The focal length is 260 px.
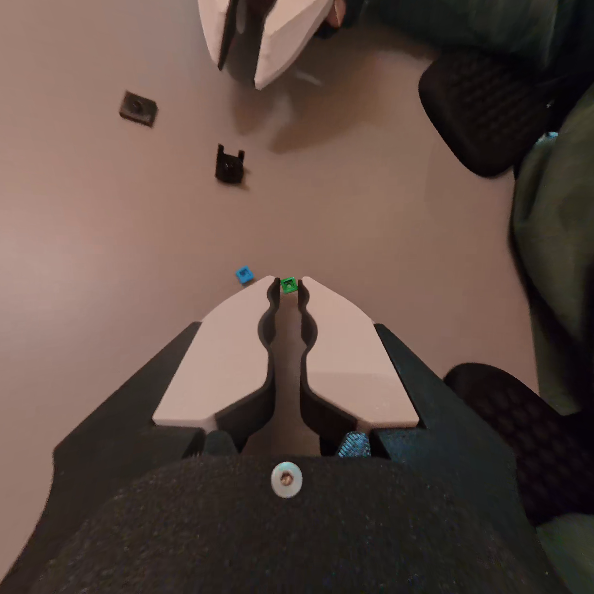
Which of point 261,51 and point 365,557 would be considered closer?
point 365,557

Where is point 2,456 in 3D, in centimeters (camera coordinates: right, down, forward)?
(-11.8, 6.4, 10.2)

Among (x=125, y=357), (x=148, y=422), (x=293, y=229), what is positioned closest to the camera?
(x=148, y=422)

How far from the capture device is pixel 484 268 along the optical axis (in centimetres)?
23.7

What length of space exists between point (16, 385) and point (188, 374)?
96 millimetres

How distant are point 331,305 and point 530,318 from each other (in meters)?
0.25

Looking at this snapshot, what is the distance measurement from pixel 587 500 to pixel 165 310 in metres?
0.32

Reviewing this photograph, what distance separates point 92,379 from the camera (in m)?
0.12

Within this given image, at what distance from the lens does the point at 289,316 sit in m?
0.16

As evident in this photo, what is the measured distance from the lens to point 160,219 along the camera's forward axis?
144 millimetres

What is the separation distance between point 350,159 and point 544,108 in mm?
266

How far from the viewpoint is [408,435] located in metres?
0.06

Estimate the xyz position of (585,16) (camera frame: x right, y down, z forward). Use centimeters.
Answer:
(27.4, -26.7, 26.0)

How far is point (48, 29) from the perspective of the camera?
0.469ft

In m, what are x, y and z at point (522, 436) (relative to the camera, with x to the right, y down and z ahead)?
(0.155, 0.096, 0.184)

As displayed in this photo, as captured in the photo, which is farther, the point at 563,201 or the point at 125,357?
the point at 563,201

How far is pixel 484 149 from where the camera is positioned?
24.8 centimetres

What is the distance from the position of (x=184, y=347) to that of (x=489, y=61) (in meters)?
0.40

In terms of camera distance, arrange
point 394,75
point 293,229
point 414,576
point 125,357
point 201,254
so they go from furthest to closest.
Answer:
point 394,75, point 293,229, point 201,254, point 125,357, point 414,576

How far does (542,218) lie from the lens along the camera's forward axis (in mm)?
228

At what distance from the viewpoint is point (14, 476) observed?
0.335ft

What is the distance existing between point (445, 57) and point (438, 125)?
0.230 feet

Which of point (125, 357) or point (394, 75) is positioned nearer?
point (125, 357)
